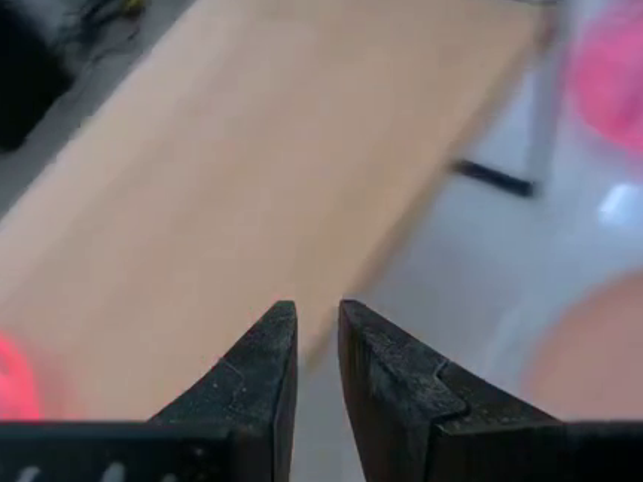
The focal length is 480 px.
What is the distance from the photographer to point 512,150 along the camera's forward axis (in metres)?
0.347

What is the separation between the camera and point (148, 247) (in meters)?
0.207

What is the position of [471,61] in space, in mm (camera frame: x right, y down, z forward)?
(60, -73, 202)

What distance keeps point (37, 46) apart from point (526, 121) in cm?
204.5

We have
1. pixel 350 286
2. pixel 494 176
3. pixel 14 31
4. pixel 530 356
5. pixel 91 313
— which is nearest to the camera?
pixel 350 286

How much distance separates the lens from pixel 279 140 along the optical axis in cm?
21.2

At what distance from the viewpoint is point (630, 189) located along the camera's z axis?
1.019 feet

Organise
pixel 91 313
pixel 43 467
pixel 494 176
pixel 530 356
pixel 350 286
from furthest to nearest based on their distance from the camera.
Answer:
pixel 494 176, pixel 530 356, pixel 91 313, pixel 350 286, pixel 43 467

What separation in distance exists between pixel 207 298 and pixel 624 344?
0.215m

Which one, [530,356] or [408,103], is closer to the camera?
[408,103]

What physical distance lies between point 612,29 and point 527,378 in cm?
26.0

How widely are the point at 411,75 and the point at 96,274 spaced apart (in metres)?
0.163

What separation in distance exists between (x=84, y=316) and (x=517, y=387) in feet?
0.753

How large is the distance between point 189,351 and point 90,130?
0.151m

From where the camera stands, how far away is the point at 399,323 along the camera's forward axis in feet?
1.026

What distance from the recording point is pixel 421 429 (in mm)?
62

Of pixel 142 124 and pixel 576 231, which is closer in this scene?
pixel 142 124

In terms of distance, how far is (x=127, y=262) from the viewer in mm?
207

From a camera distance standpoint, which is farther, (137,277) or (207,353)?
(137,277)

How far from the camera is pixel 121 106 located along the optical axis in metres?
0.256

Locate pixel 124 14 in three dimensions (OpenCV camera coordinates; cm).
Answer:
(-88.0, -101.3, 207.1)

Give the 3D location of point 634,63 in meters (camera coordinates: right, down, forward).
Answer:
(0.211, -0.121, 0.348)

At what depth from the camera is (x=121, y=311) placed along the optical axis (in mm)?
196
